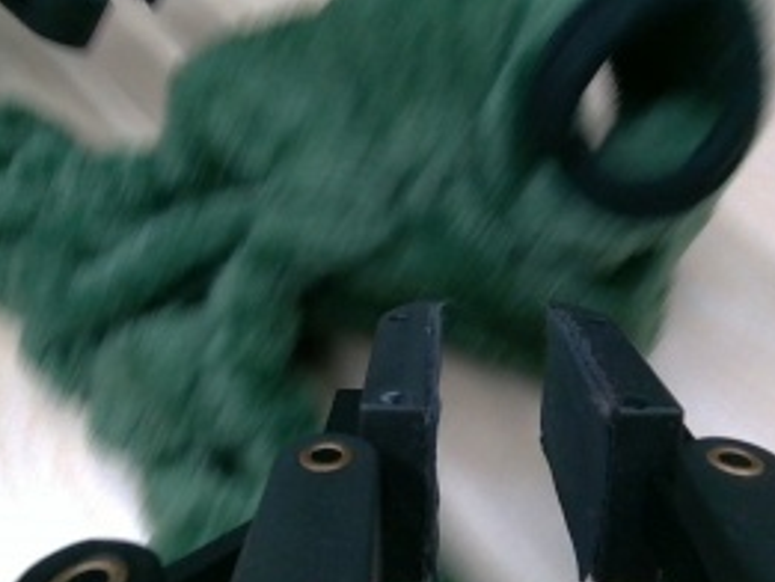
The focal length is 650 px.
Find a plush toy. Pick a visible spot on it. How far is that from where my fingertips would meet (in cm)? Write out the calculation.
Where the fingertips would meet: pixel (477, 343), depth ≈ 11.2 cm
Plush toy: pixel (446, 161), depth ≈ 13.7 cm
Ahead = object depth − fingertip depth = 13.7 − 11.2 = 2.5 cm
Right of the fingertips ≈ -0.5 cm
Down from the fingertips ≈ -3.7 cm
Distance = √(ahead² + right² + down²) = √(2.5² + (-0.5)² + (-3.7)²) = 4.5 cm
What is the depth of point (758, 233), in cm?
19.6
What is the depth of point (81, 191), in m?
0.19
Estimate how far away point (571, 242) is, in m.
0.14
